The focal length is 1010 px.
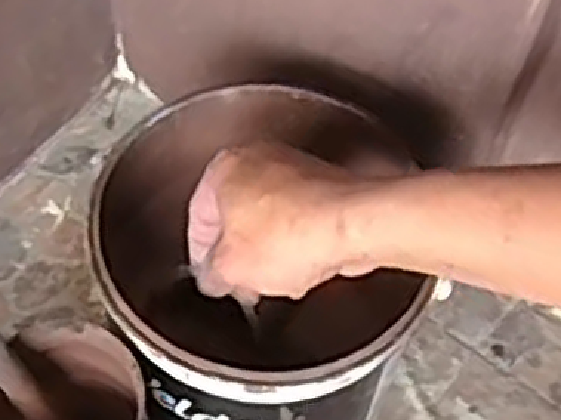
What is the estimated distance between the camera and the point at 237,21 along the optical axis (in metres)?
0.652

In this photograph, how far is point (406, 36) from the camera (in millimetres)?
576

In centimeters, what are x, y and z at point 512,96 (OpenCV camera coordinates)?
(12.7, -6.2, 57.0)

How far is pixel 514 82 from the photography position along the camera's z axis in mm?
560

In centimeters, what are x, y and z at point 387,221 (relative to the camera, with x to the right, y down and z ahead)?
(4.2, 0.4, 40.8)

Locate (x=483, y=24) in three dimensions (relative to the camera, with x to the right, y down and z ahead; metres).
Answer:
(0.104, -0.096, 0.536)

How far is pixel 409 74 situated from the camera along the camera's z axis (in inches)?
23.34

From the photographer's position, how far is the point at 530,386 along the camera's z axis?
686 mm

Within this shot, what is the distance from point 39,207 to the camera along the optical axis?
73.2 cm

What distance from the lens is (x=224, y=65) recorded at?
2.285 ft

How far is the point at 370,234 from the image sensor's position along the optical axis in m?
0.415

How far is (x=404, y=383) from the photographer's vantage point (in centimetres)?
67.6

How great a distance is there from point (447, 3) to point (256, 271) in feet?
0.613
